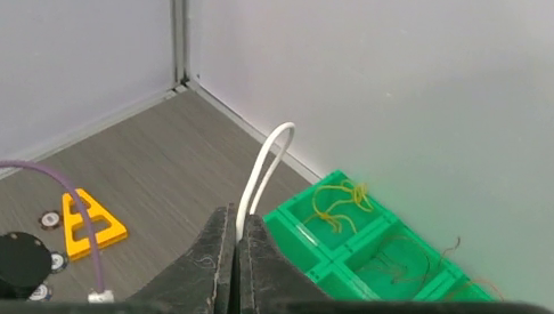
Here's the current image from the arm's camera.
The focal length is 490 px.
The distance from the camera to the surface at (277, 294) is 8.5 centimeters.
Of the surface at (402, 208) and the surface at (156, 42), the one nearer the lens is the surface at (402, 208).
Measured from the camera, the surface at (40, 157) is 89.0 centimeters away.
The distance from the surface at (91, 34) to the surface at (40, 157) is 24.7 centimeters.
